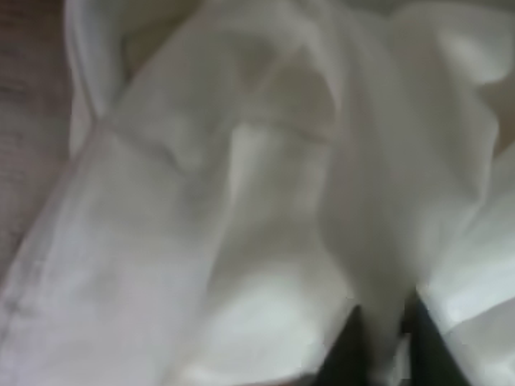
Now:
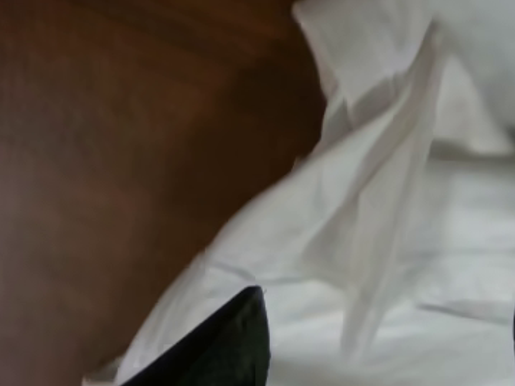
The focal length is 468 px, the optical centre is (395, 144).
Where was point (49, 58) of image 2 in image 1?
out of view
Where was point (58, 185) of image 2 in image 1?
out of view
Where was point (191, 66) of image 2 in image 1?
out of view
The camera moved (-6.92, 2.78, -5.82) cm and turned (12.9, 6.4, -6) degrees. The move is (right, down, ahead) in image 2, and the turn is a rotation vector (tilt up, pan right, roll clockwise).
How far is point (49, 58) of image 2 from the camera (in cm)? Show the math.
Same point in image 1: out of view, so can't triangulate
Depth ≈ 15.7 cm
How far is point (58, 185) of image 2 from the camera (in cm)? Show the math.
Same point in image 1: out of view, so can't triangulate
Depth ≈ 16.5 cm
